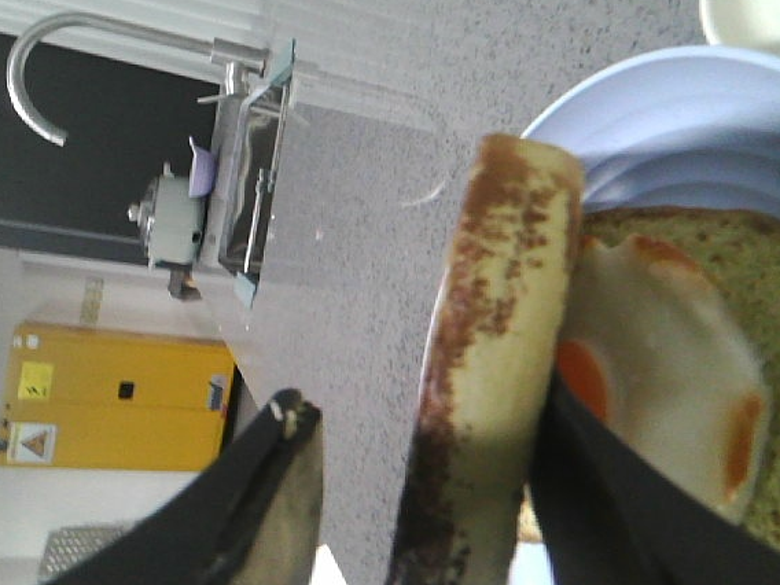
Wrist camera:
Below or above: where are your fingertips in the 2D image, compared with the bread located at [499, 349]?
Below.
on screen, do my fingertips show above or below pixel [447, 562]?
Above.
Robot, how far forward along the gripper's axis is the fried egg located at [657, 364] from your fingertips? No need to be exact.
Roughly 4cm.
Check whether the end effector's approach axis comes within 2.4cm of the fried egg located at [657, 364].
No.
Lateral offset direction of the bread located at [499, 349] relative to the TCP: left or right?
Right.
